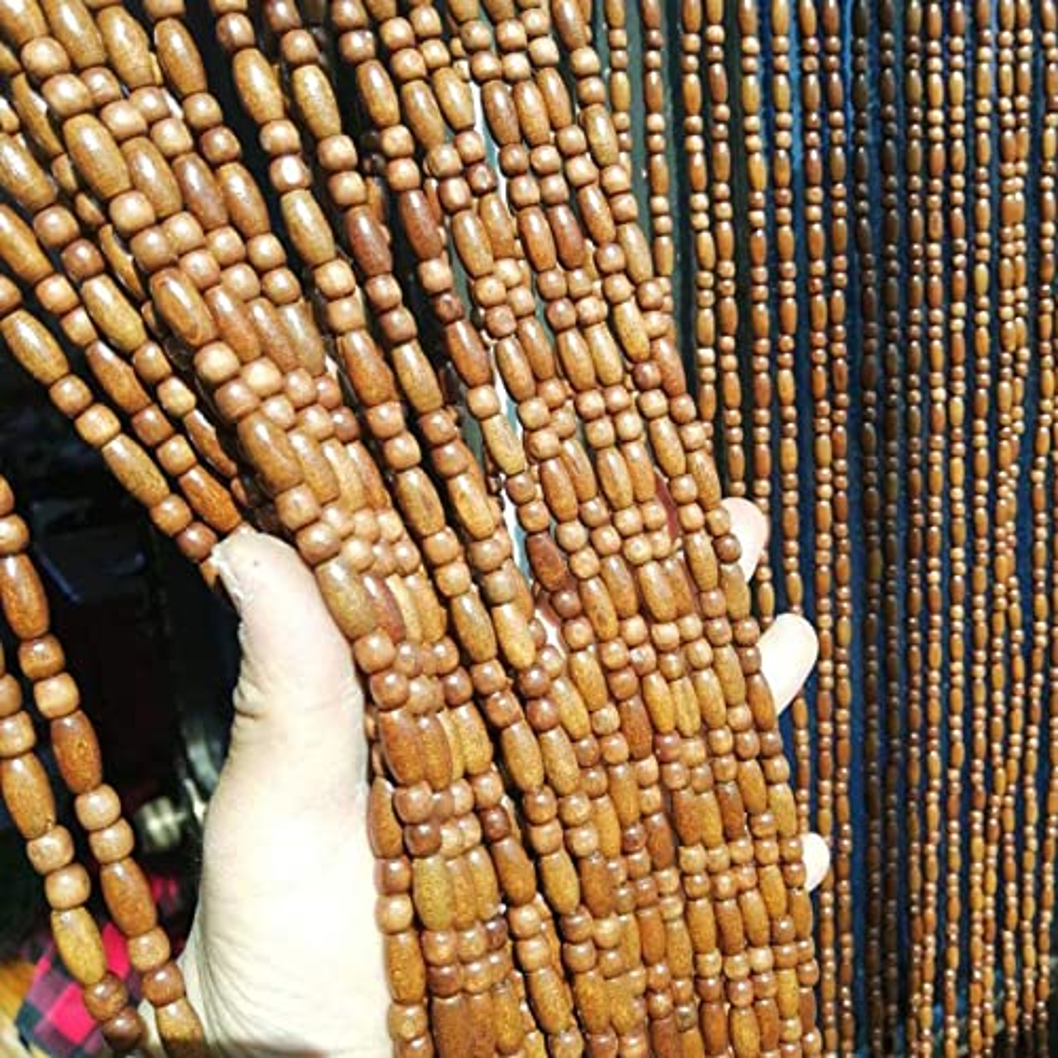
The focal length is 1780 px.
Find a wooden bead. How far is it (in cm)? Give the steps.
Location: (79, 944)
Endpoints: (64, 910), (94, 982)
Size in the image = √((94 − 64)² + (982 − 910)²) = 78 px
Real size ≈ 1.5 cm
Depth = focal length × real size ÷ size in the image = 1780 × 1.5 ÷ 78 = 34.2 cm
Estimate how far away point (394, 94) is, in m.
0.367
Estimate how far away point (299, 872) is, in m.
0.362
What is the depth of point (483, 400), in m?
0.373
